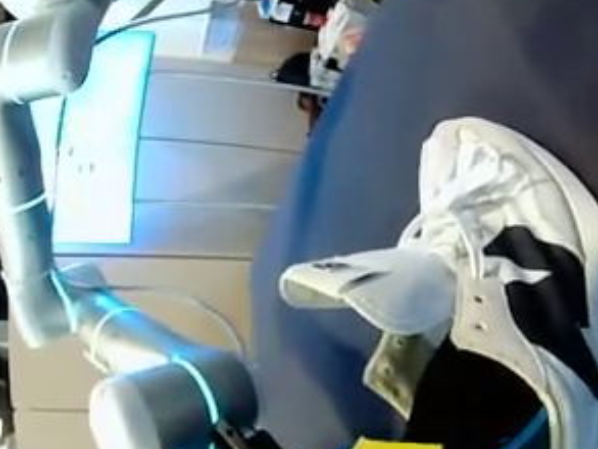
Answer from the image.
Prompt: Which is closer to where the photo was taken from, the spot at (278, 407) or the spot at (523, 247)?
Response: the spot at (523, 247)

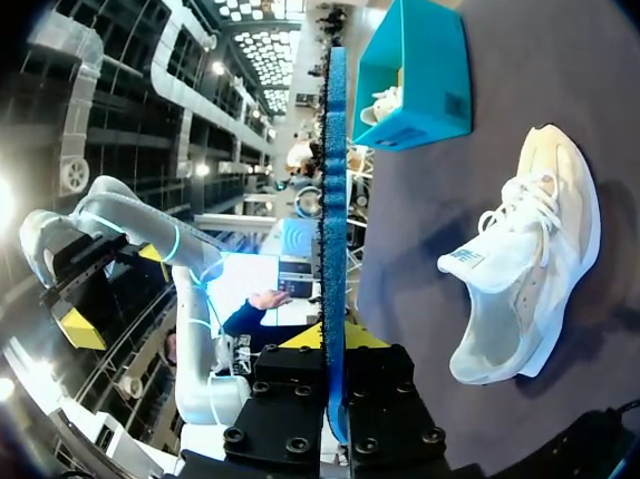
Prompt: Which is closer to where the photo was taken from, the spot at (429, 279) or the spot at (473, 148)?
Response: the spot at (473, 148)

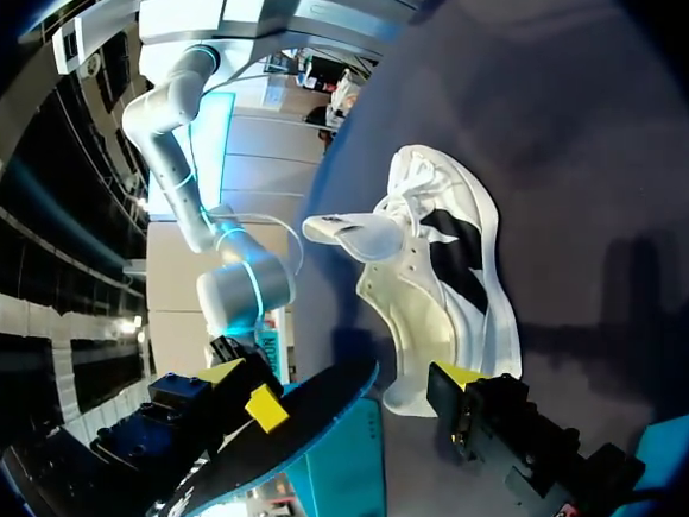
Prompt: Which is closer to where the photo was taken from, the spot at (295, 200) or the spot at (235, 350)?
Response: the spot at (235, 350)

